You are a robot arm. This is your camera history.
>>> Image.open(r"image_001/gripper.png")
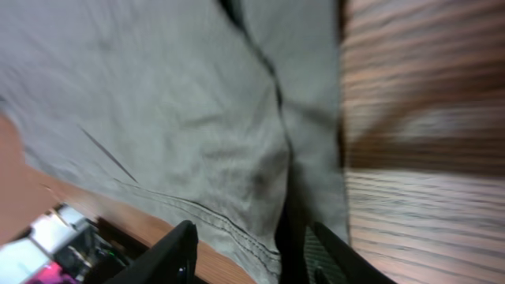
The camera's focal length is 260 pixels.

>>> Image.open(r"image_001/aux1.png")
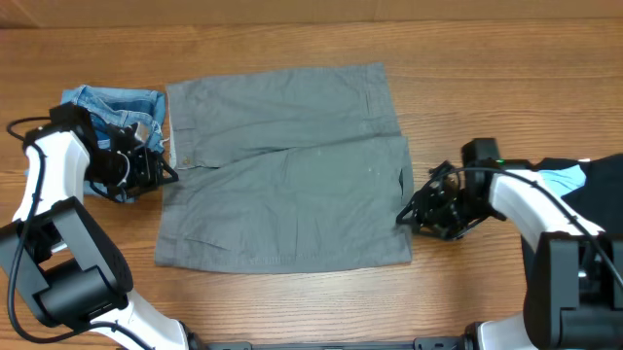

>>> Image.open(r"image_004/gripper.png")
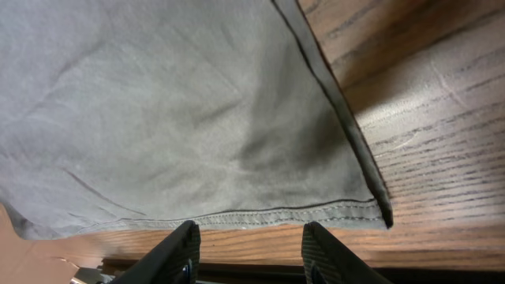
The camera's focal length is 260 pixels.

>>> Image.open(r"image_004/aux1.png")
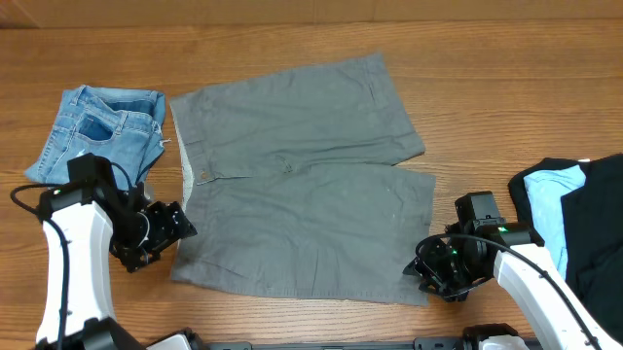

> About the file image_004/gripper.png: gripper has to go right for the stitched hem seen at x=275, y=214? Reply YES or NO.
YES.
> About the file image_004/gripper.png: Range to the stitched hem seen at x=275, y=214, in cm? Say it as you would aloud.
Sixteen centimetres.
